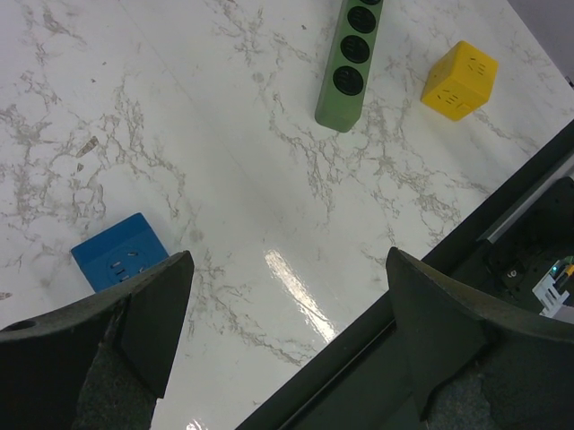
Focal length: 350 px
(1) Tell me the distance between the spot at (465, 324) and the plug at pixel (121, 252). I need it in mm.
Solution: 256 millimetres
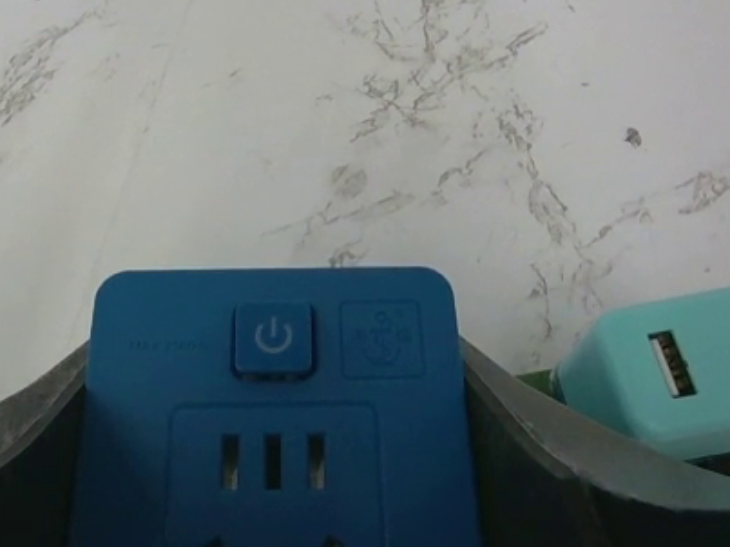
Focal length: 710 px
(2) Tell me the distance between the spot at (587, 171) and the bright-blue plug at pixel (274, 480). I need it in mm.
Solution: 175 millimetres
